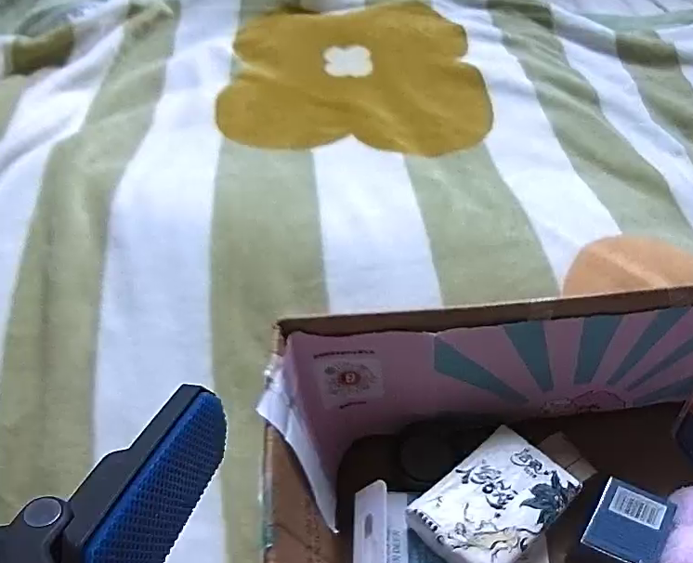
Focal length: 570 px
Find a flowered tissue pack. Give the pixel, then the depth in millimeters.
column 490, row 504, 218 millimeters
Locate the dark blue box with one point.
column 625, row 522
